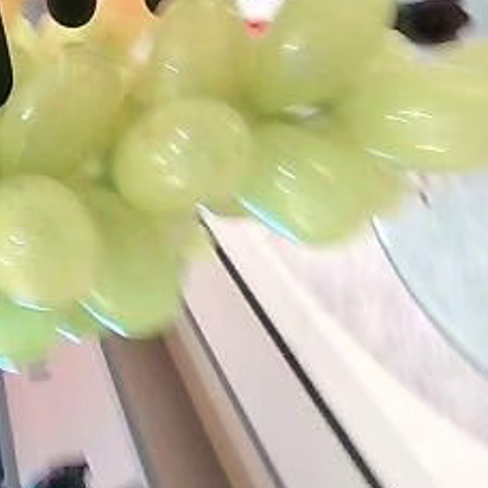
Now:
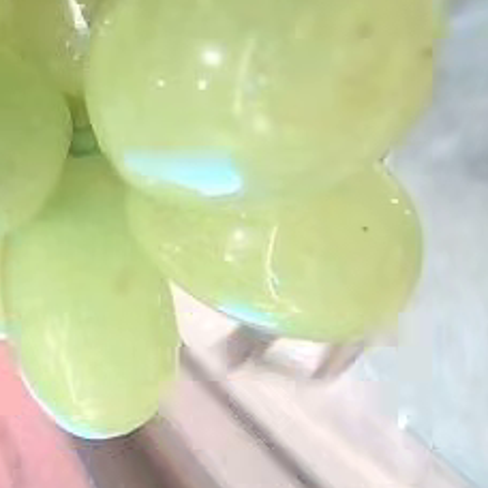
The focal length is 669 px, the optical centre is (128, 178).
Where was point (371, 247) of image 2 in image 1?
moved
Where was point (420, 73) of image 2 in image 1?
moved
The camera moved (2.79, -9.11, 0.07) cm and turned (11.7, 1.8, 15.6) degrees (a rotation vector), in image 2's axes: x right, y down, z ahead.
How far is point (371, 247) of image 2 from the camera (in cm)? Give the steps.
Match in image 1: it moved, so can't triangulate
Depth by eye: about 9.1 cm
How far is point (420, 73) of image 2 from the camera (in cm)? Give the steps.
Match in image 1: it moved, so can't triangulate
Depth by eye: about 7.7 cm
